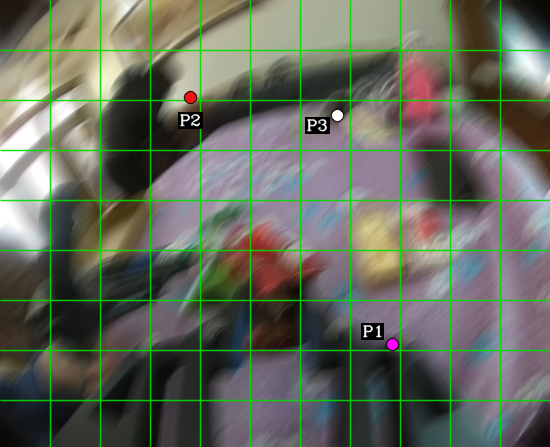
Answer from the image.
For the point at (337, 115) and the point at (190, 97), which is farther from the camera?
point at (190, 97)
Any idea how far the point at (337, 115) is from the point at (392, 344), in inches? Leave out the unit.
19.5
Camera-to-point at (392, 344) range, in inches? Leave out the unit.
2.5
